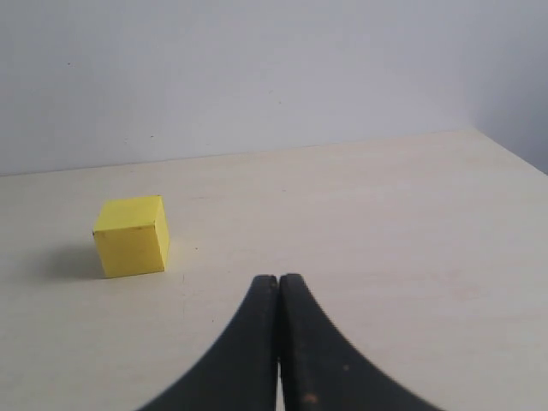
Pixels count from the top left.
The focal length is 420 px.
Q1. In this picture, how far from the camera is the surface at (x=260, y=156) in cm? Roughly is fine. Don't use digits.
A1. sixty-one centimetres

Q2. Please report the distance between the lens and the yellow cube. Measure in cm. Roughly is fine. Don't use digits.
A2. thirty-seven centimetres

